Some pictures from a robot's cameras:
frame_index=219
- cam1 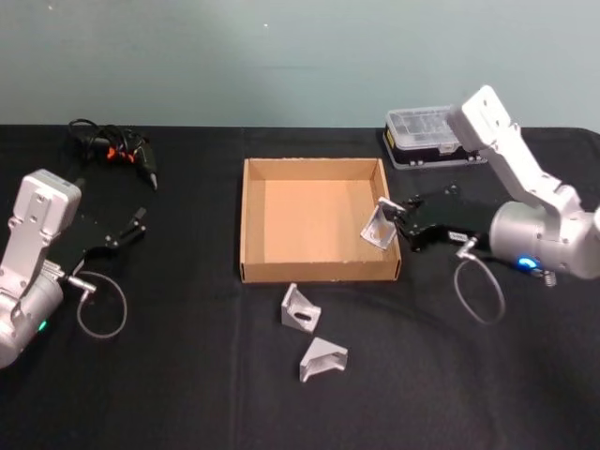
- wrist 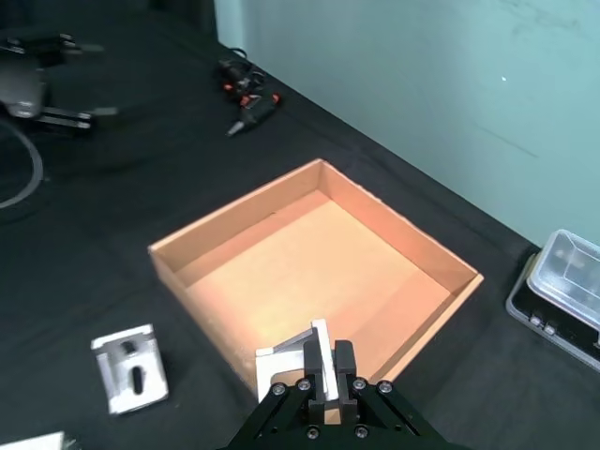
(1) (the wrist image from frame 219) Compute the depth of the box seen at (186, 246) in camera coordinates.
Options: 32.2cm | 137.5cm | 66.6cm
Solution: 32.2cm
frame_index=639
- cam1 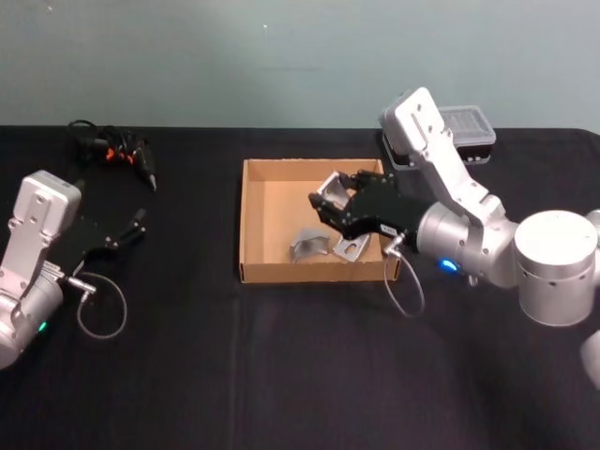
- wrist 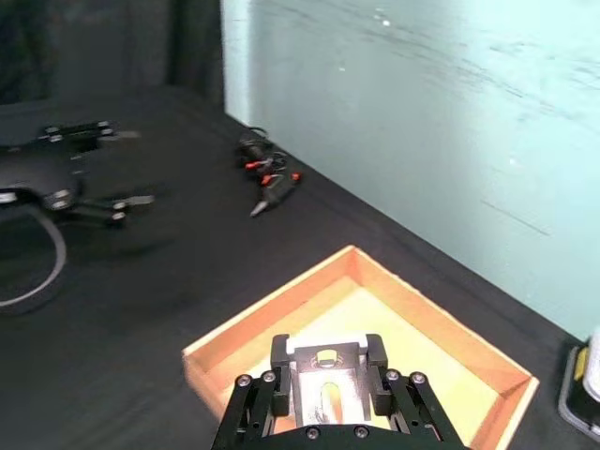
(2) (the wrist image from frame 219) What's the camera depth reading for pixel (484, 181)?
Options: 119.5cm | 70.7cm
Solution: 70.7cm
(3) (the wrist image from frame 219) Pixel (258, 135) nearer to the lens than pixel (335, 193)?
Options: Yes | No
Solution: No
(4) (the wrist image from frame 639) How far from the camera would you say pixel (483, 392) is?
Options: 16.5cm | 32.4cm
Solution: 32.4cm
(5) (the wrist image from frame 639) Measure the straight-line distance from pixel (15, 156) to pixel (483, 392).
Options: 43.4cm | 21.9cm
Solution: 43.4cm
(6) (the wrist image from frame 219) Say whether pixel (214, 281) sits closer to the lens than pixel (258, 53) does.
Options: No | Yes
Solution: Yes
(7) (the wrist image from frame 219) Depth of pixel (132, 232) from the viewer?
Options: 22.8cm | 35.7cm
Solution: 35.7cm
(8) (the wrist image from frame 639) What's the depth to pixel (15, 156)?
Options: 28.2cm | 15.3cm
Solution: 28.2cm
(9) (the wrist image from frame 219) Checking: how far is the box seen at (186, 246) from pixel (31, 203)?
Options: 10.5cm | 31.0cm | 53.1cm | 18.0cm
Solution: 18.0cm
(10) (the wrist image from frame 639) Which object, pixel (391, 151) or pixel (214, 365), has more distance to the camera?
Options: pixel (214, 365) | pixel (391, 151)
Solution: pixel (391, 151)
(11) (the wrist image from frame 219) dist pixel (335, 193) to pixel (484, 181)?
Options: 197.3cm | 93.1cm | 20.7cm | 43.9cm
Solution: 43.9cm
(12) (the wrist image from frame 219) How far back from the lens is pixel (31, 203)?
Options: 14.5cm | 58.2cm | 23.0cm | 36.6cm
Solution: 36.6cm
